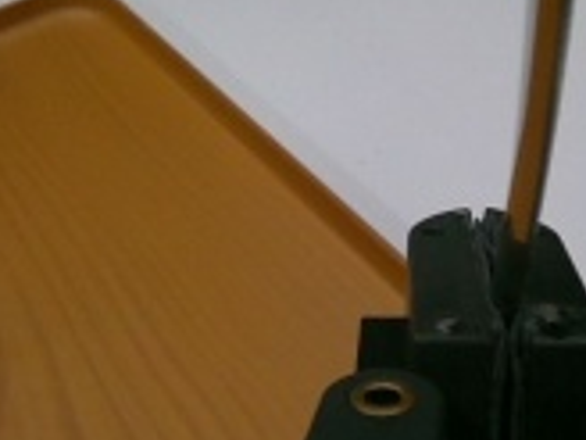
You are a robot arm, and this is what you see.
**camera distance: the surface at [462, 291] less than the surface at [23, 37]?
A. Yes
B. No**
A. Yes

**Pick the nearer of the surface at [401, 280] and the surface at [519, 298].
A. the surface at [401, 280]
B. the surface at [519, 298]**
B. the surface at [519, 298]

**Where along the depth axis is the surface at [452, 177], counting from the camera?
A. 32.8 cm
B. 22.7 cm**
A. 32.8 cm

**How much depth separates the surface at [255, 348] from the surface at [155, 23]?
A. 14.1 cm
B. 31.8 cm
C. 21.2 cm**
A. 14.1 cm

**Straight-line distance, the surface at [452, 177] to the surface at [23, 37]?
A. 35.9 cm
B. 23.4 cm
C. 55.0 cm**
B. 23.4 cm

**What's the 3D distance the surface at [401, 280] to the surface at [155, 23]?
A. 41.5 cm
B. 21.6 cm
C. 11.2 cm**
B. 21.6 cm

